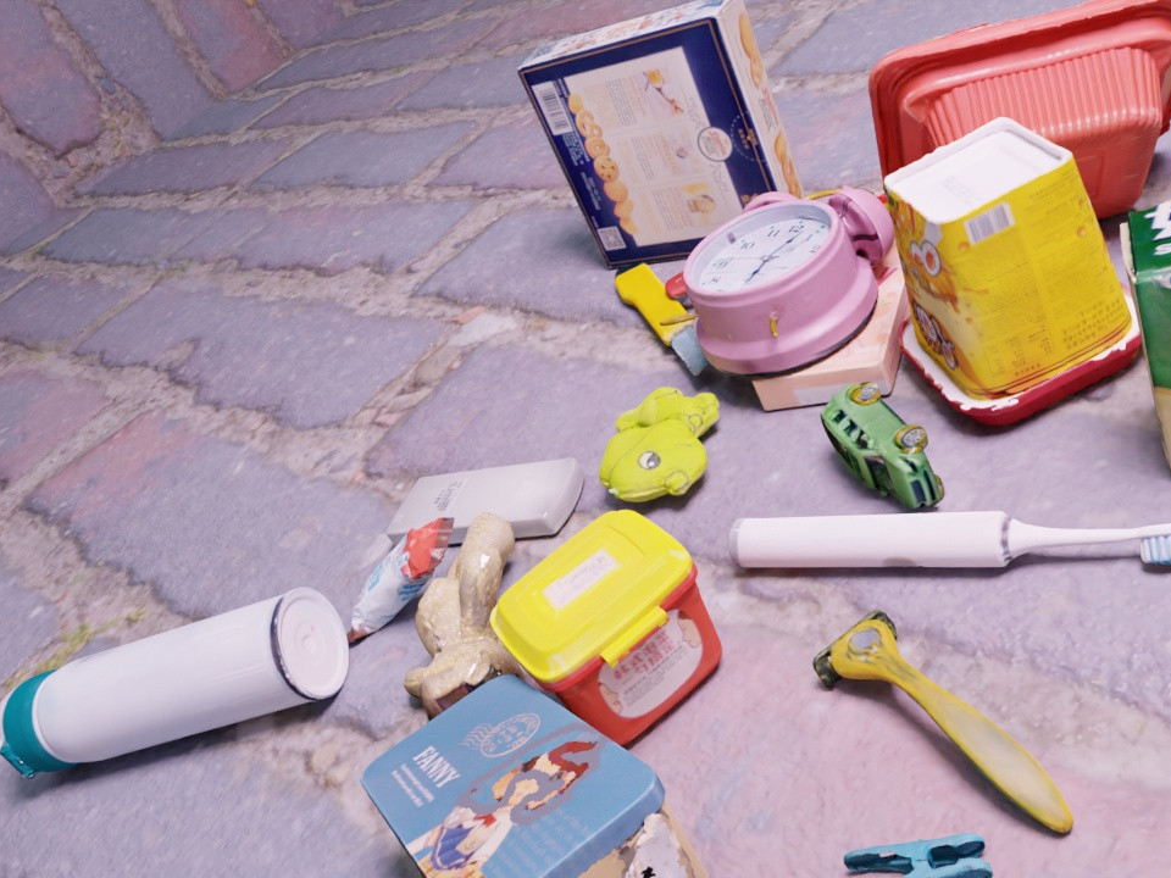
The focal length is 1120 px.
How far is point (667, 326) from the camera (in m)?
0.817
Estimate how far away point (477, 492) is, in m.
0.719
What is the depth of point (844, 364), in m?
0.706
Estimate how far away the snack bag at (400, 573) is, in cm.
67.6
